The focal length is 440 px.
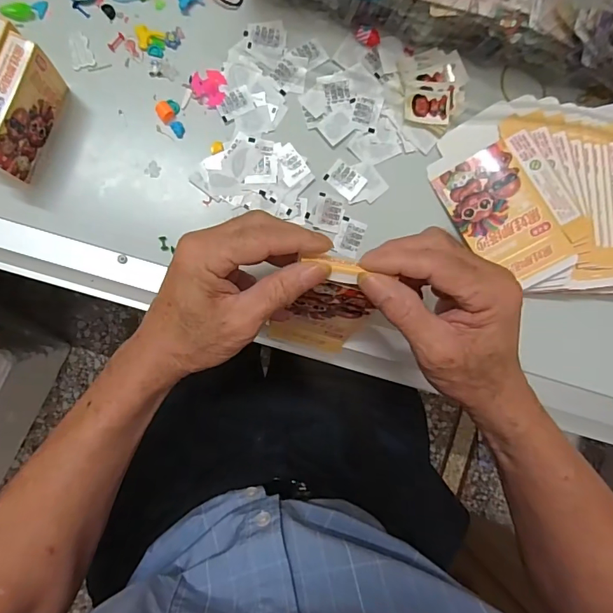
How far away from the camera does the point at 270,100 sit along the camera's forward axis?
383mm

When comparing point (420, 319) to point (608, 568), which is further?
point (608, 568)

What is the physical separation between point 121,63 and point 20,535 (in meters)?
0.369

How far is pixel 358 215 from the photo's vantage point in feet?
1.301

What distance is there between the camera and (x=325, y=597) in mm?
273

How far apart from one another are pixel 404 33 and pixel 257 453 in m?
0.425

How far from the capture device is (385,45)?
0.403 m

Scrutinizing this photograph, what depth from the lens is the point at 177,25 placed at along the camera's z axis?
371mm

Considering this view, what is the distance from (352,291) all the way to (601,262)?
0.230 m

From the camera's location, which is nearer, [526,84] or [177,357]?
[177,357]

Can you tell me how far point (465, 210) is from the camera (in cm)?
40.1

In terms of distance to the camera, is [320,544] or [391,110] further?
[391,110]

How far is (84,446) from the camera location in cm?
27.2

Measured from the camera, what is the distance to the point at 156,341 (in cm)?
27.5

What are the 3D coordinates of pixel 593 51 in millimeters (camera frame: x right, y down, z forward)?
(219, -198, 371)

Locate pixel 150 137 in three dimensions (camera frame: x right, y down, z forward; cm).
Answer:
(-13.7, -14.6, 36.8)

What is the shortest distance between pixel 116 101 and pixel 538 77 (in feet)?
1.229

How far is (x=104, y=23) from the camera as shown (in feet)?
1.190

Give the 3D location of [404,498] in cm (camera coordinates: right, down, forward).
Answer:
(10.1, 20.7, 49.1)

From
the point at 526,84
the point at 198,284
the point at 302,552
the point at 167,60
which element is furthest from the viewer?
the point at 526,84

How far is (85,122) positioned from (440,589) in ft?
1.413

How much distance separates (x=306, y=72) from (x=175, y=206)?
0.542 ft

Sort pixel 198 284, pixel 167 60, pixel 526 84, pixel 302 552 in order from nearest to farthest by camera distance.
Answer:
pixel 198 284 → pixel 302 552 → pixel 167 60 → pixel 526 84
